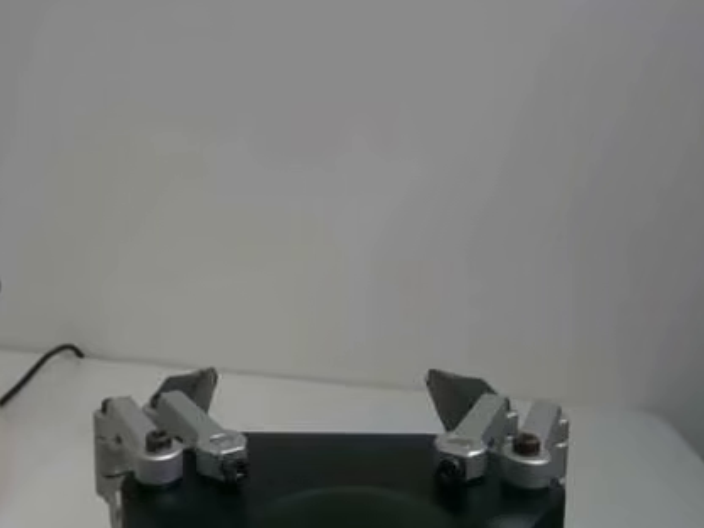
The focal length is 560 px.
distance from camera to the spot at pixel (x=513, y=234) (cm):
54
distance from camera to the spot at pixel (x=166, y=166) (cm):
57
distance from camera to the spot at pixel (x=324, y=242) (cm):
57
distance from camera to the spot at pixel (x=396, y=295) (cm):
57
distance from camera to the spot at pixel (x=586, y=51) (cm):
50
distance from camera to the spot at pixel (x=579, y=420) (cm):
55
